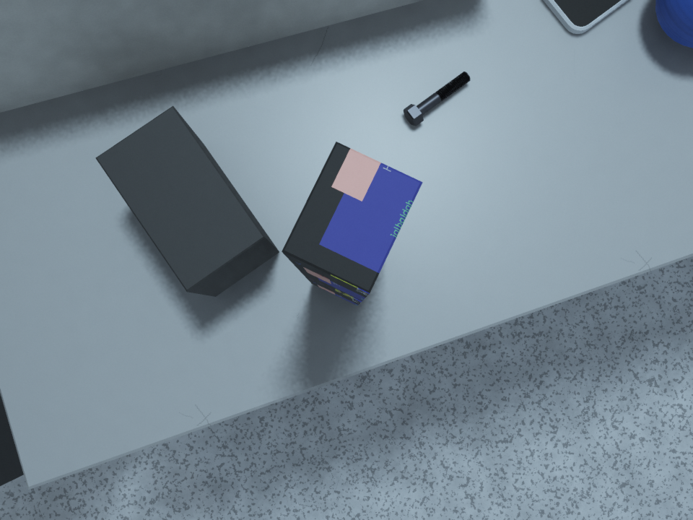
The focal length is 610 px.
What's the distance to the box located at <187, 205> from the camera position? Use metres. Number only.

0.336

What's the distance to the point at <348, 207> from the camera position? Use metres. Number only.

0.212

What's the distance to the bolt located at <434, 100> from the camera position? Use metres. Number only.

0.411

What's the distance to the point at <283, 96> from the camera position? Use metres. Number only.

0.421

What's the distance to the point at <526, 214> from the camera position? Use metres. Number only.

0.413

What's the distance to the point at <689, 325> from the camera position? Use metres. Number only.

1.272

